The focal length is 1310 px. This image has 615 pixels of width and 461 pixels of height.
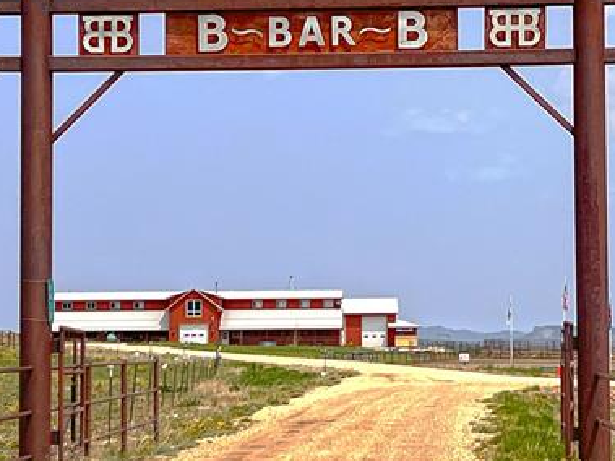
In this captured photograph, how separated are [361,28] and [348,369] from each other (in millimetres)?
40053

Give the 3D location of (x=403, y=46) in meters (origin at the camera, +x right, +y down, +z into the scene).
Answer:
(1.14, -2.18, 15.56)

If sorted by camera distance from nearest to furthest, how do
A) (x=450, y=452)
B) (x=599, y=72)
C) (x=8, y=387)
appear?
(x=599, y=72) → (x=450, y=452) → (x=8, y=387)

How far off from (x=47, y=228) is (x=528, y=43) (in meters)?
6.12

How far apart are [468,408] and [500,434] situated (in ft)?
26.3

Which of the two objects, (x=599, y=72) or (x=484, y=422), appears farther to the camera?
(x=484, y=422)

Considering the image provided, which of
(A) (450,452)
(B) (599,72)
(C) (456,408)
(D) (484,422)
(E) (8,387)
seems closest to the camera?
(B) (599,72)

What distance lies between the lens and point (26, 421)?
617 inches

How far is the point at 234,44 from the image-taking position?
15825 millimetres

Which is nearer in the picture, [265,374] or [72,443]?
[72,443]

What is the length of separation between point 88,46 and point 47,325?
3393mm

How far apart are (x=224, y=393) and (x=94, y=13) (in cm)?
2094

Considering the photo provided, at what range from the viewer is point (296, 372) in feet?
164

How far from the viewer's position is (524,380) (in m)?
49.1

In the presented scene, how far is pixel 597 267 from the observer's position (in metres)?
14.8

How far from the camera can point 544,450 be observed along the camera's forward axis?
18.3 meters

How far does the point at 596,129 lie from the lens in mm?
14868

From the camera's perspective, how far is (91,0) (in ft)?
52.3

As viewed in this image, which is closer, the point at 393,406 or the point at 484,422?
the point at 484,422

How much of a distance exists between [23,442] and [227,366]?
134 feet

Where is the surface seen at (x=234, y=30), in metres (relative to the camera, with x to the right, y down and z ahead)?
(-0.87, -2.41, 15.83)

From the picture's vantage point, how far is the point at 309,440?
815 inches

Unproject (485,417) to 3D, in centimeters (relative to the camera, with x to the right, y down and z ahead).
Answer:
(356, 373, 2606)
